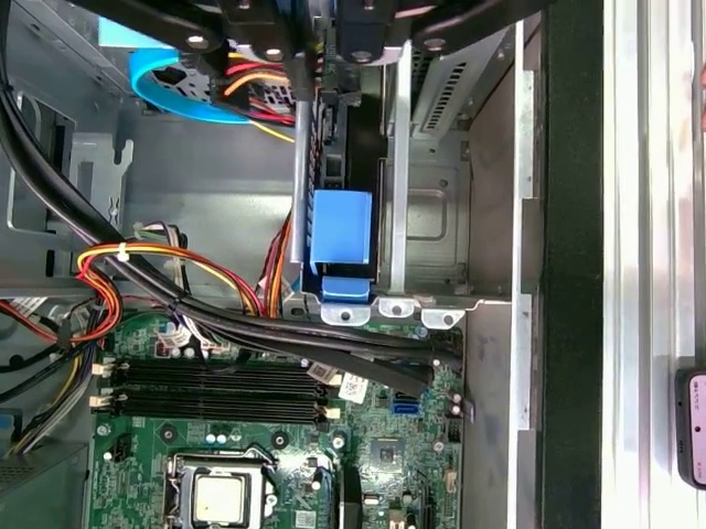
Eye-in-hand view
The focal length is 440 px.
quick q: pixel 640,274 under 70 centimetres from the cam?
Yes.

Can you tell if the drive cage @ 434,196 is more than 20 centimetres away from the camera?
Yes.

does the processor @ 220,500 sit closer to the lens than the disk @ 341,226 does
No.

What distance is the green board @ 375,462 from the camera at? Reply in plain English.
The distance from the camera to the green board @ 375,462 is 28.7 centimetres.

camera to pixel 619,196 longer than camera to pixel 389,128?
Yes.

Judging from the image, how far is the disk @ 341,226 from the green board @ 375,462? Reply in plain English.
The direct distance between the disk @ 341,226 and the green board @ 375,462 works out to 19.8 centimetres.

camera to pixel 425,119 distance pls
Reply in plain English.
The photo places pixel 425,119 at a depth of 27.8 centimetres.

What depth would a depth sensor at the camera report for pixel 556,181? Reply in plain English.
The depth of pixel 556,181 is 13.9 centimetres.

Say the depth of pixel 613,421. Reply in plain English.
Pixel 613,421 sits 30.6 centimetres from the camera.

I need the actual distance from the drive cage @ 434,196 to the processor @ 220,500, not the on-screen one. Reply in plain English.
The distance of the drive cage @ 434,196 from the processor @ 220,500 is about 25.1 centimetres.

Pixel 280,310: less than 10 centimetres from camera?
No.

